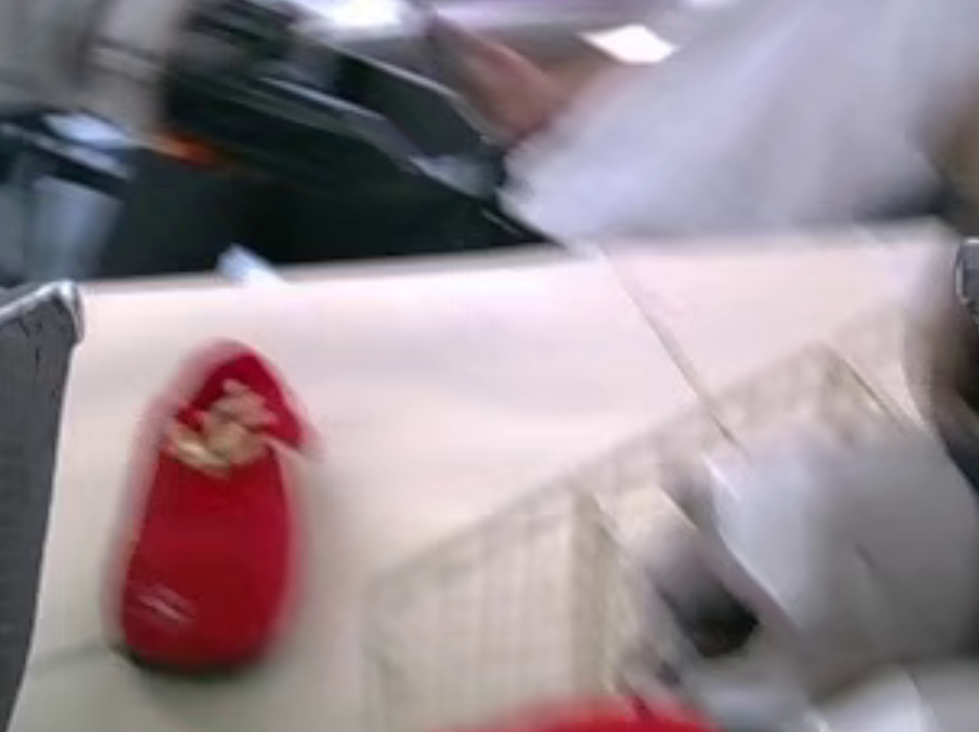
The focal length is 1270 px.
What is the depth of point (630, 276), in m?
0.76
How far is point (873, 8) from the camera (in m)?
1.02
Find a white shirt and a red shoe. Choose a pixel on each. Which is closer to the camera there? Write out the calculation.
White shirt: at (795, 108), depth ~ 103.0 cm
Red shoe: at (202, 597), depth ~ 46.5 cm
Comparison: 46.5 < 103.0
Closer: red shoe
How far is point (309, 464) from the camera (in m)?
0.59
